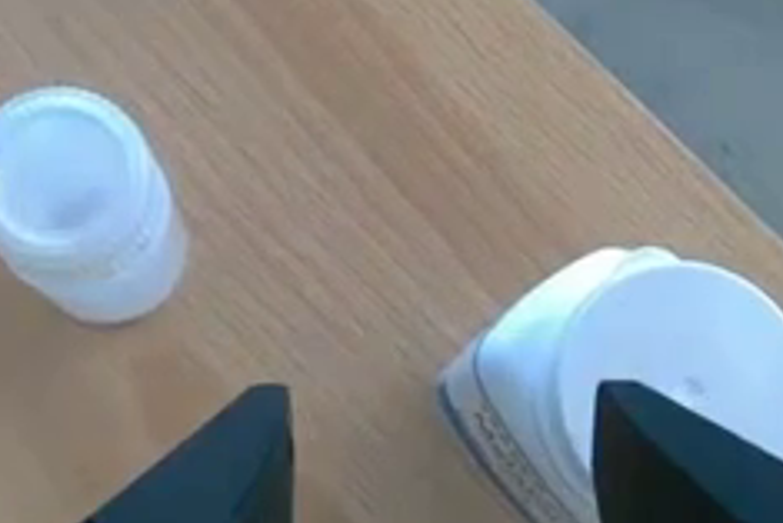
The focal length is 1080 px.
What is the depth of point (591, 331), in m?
0.156
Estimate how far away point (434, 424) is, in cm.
23.6
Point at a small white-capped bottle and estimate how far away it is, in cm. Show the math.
Position in the image: (74, 218)
Endpoints: (14, 270), (143, 141)
Size in pixels = sqrt((143 - 14)^2 + (270 - 141)^2) = 182 px
Real size: about 3.2 cm
Depth = focal length * real size / size in pixels = 1080 * 3.2 / 182 = 19.0 cm
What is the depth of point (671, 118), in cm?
131.6
